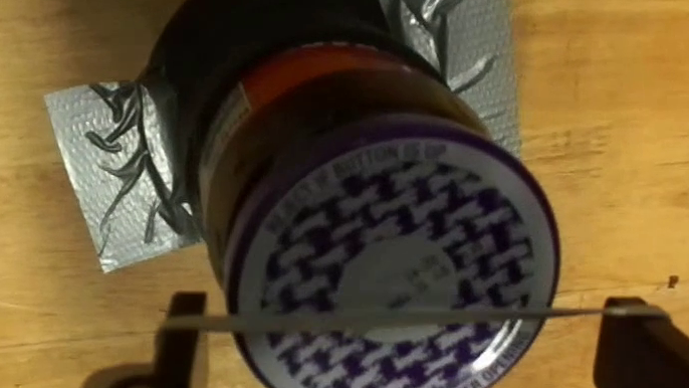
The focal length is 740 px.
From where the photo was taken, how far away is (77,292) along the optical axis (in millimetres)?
273

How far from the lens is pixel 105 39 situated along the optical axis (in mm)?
242

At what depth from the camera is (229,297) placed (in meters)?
0.145

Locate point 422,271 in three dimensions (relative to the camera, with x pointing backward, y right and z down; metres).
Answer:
(-0.150, 0.015, 0.016)

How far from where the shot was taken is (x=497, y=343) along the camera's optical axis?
0.518ft

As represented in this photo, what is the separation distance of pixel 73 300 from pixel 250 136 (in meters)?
0.150

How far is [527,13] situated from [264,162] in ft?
0.512

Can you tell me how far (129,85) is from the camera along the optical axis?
248 millimetres

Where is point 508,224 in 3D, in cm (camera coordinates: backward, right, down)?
(-15.0, 3.2, 0.6)

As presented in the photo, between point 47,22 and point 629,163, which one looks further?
point 629,163

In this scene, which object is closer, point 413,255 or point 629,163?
point 413,255

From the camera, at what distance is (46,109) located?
246 millimetres

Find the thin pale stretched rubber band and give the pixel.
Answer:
(391, 319)

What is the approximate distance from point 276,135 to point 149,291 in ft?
0.486

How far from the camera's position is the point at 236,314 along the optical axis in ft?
0.477

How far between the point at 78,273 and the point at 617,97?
21.3cm

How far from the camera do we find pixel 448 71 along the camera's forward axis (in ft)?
0.888

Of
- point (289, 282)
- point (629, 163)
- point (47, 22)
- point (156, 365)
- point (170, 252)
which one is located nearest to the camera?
point (156, 365)
